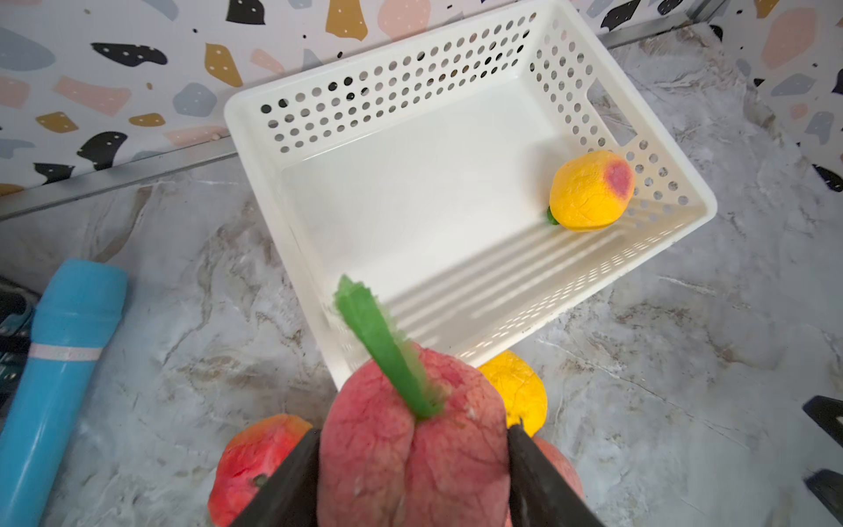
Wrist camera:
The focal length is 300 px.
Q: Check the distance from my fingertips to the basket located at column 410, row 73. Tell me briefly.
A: Measured from the fingertips, the basket located at column 410, row 73 is 29.1 centimetres away.
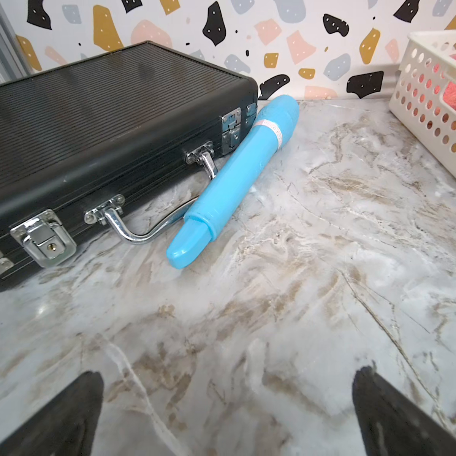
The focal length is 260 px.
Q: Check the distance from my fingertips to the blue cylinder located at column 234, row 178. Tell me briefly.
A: Measured from the fingertips, the blue cylinder located at column 234, row 178 is 16.4 centimetres away.
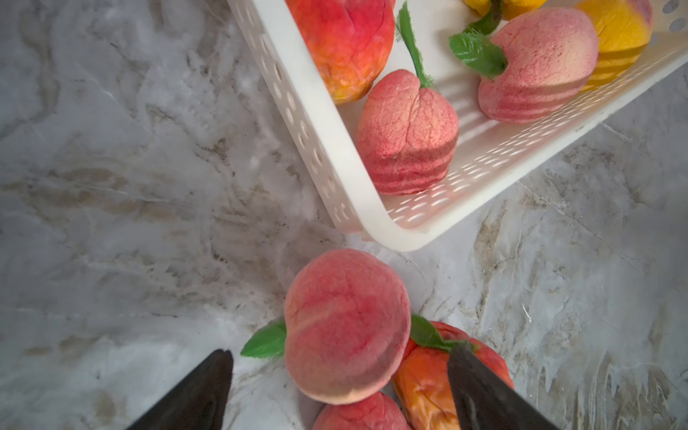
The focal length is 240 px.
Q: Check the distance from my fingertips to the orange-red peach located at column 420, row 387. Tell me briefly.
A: Measured from the fingertips, the orange-red peach located at column 420, row 387 is 5.8 centimetres away.
